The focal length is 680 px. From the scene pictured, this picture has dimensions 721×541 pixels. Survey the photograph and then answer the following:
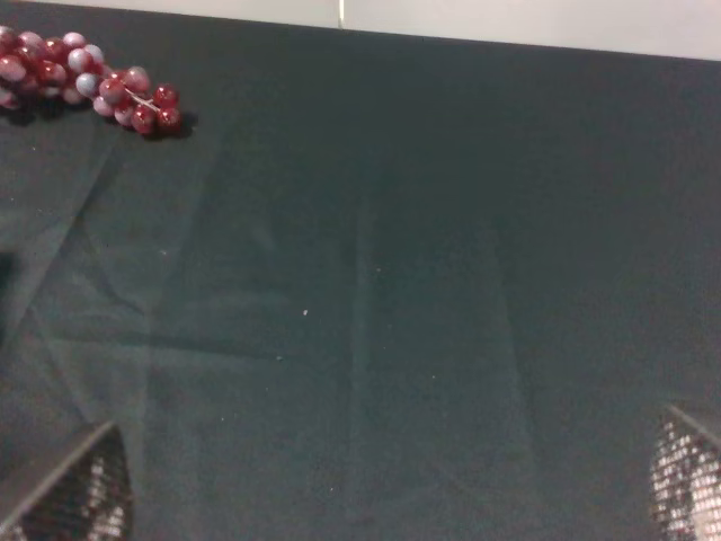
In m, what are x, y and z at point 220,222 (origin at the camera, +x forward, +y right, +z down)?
(0.467, -0.095, -0.035)

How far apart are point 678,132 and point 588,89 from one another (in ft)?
0.263

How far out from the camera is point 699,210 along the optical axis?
482mm

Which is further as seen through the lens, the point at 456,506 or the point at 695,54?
the point at 695,54

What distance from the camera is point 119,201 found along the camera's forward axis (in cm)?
47.8

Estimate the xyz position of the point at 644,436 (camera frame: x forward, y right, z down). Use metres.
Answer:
(0.371, 0.155, 0.088)

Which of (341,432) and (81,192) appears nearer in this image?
(341,432)

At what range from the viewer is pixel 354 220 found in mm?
471

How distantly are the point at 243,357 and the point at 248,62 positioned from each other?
0.977 feet

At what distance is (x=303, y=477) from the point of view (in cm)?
35.3

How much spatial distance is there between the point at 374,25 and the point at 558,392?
0.382 m

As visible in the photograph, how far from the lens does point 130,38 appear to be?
60.1cm

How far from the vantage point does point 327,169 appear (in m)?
0.502

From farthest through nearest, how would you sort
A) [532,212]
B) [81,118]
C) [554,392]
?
[81,118], [532,212], [554,392]

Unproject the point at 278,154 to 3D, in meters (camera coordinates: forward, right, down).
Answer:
(0.511, -0.060, -0.090)

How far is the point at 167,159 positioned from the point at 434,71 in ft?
0.780

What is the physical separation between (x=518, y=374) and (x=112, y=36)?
0.458 metres

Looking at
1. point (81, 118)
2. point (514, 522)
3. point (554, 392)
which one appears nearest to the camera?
point (514, 522)

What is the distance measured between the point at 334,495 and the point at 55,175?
31.1 cm

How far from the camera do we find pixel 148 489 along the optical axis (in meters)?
0.348

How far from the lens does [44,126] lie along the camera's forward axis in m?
0.525

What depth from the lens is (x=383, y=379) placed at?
391mm

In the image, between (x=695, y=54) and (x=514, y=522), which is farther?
(x=695, y=54)
